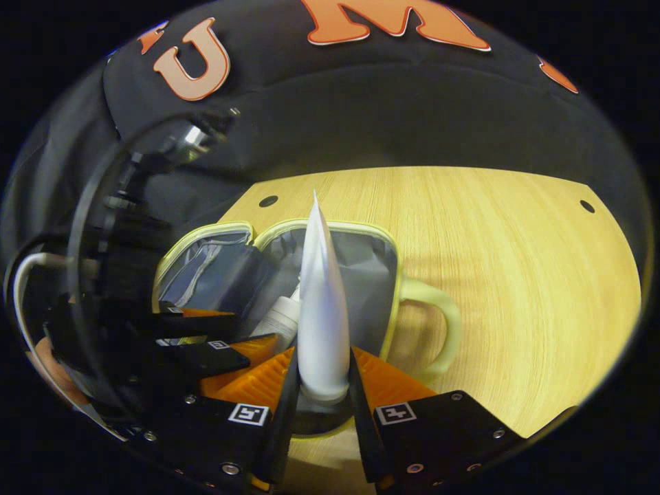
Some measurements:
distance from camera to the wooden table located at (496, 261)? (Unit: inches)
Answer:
9.9 in.
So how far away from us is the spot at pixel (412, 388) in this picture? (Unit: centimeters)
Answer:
7.9 cm.
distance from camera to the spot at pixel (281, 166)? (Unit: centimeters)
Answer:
It's about 52.9 cm away.
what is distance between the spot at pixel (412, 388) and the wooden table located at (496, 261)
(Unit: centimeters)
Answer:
About 27.1 cm, straight-line.
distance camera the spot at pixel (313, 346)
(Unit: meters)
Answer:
Roughly 0.107 m.
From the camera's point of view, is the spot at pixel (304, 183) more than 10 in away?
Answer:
Yes
